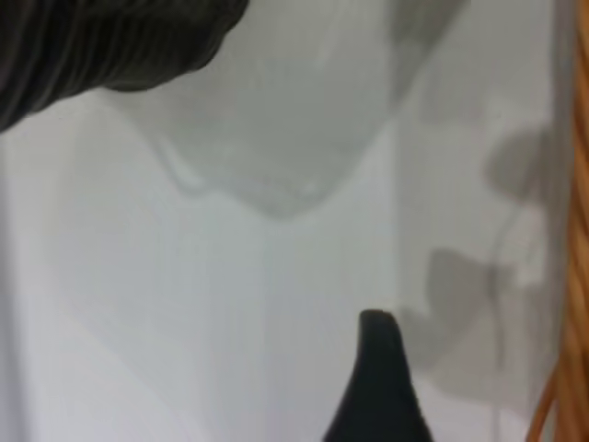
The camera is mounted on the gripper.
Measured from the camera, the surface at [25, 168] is 12.0 inches away.
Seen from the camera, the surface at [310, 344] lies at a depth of 9.3 inches.
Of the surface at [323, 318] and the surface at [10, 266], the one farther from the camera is the surface at [10, 266].
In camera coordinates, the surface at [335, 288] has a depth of 8.9 inches.
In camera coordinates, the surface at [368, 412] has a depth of 3.5 inches.
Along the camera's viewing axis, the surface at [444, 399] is 8.3 inches out.
